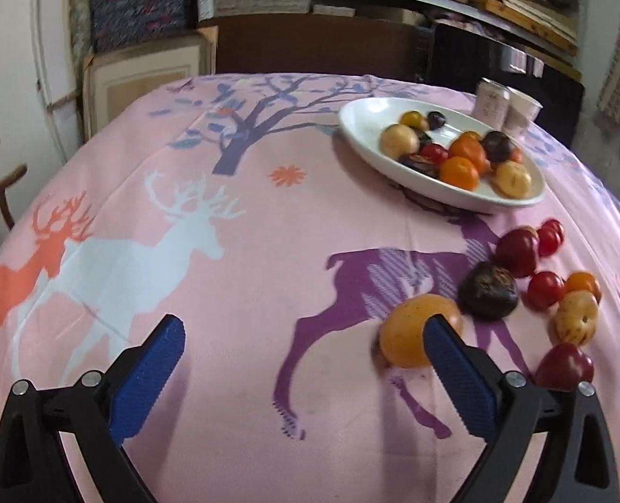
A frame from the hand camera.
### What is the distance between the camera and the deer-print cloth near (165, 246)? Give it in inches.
7.5

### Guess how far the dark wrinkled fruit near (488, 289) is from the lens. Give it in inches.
6.3

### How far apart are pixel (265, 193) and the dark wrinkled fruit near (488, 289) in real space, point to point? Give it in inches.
7.4

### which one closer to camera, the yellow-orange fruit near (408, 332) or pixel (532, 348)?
yellow-orange fruit near (408, 332)

